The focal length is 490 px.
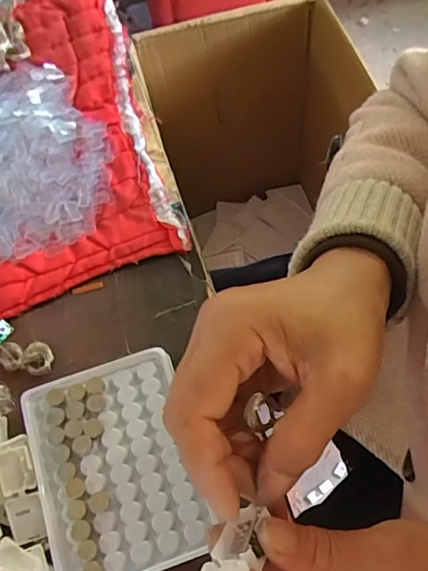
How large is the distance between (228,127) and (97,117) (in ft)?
2.078

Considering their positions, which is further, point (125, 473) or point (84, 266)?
point (84, 266)

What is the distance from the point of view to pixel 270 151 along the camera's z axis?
1113 mm

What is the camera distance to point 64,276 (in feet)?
1.237

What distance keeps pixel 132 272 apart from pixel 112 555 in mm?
196

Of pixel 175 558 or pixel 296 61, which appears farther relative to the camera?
pixel 296 61

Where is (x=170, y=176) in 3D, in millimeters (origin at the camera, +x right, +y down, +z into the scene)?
(-33, -84, 418)

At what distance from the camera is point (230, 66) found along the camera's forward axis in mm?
911

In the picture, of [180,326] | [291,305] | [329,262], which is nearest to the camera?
[291,305]

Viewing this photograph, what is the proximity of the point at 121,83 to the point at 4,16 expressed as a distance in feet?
0.398

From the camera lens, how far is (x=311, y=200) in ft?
3.947

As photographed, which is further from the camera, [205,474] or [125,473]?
[125,473]

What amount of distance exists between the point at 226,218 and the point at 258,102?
286mm

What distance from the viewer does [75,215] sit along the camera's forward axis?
40.2 cm

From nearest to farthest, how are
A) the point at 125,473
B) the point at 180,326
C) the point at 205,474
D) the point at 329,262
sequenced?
the point at 205,474 → the point at 329,262 → the point at 125,473 → the point at 180,326

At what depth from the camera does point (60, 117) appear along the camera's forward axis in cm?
44.4

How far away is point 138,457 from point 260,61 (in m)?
0.800

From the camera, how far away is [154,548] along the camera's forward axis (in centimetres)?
26.9

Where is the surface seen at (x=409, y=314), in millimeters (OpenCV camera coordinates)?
(106, 17, 258)

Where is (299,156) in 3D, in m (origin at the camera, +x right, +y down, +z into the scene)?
(0.197, -0.280, 1.141)

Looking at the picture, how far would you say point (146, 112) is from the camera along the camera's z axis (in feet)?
1.499

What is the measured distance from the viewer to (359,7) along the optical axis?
1627mm

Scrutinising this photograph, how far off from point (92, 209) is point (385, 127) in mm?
222
